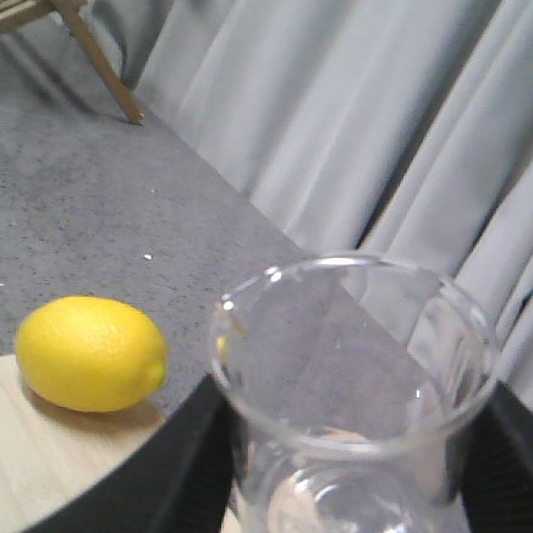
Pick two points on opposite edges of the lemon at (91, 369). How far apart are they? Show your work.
True span ≈ 6.4 cm
Opposite edges: (91, 297), (91, 411)
Span in the image = 411 - 297 = 114 px
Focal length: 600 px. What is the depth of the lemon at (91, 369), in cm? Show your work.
Depth = focal length × true span / span in the image = 600 × 6.4 / 114 = 33.7 cm
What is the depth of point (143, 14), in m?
0.914
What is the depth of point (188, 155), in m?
0.820
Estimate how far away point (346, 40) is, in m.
0.726
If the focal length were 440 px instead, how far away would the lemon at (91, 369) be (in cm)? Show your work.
Depth = focal length × true span / span in the image = 440 × 6.4 / 114 = 24.7 cm
